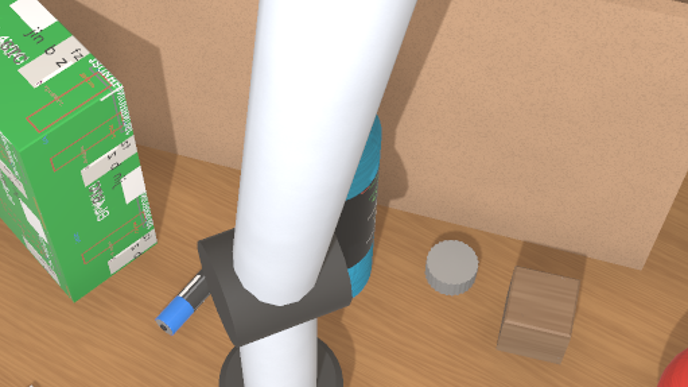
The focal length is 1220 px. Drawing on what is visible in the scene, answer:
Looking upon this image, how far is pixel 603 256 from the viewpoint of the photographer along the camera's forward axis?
747 millimetres

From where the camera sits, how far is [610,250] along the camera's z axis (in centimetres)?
73.9

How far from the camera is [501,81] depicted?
639mm

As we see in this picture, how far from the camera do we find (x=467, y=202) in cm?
74.1

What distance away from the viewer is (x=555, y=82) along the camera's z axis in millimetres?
629

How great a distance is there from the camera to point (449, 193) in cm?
73.8
